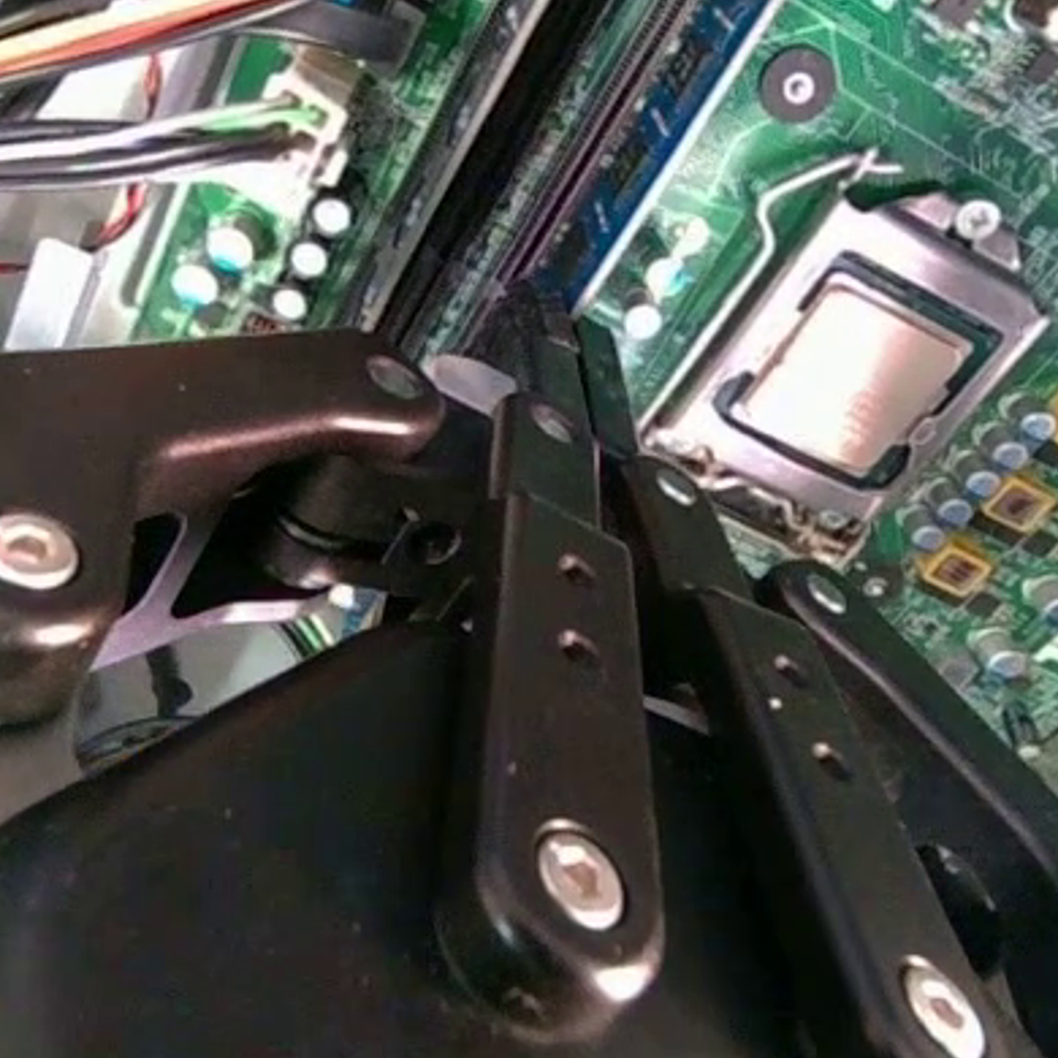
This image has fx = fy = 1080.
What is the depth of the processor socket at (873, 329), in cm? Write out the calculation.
Physical size ≈ 5.7 cm
Opposite edges: (741, 482), (952, 238)
Size in the image = √((952 − 741)² + (482 − 238)²) = 323 px
Depth = focal length × physical size / size in the image = 1080 × 5.7 / 323 = 19.1 cm
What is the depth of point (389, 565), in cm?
11.4
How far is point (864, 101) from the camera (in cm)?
17.0
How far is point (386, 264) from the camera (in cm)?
16.6
